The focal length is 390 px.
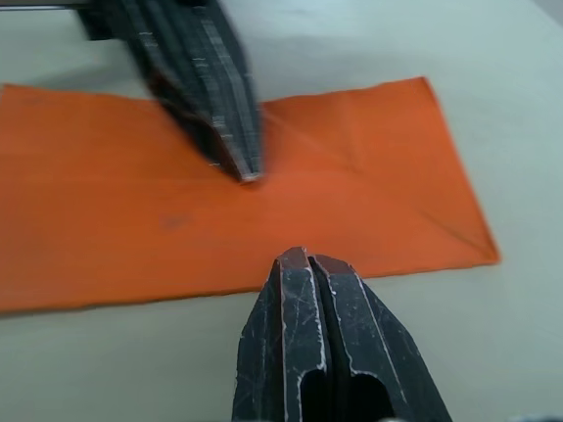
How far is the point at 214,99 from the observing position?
11.6cm

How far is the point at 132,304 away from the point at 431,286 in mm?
87

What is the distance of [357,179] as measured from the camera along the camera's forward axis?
135mm

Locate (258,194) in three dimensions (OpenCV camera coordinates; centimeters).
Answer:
(-0.8, -0.6, 12.9)

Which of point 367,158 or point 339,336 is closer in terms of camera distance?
point 339,336

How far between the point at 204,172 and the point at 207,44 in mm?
40

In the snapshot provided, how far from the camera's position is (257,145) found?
4.77 inches

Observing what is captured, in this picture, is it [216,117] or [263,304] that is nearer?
[263,304]

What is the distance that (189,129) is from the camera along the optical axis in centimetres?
12.5

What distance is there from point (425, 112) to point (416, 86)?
0.018 meters

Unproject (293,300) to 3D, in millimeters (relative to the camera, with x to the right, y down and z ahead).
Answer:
(2, 16, 69)

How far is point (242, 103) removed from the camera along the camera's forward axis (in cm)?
11.9

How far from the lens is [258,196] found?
128 mm

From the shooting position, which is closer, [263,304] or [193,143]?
[263,304]

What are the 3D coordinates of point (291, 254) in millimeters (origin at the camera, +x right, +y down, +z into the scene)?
(2, 10, 86)

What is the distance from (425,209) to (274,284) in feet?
0.253

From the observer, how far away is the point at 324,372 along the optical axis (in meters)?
0.058

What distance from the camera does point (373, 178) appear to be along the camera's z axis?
0.136m

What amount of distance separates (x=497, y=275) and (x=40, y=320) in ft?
0.444

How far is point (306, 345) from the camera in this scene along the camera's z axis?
2.37 inches
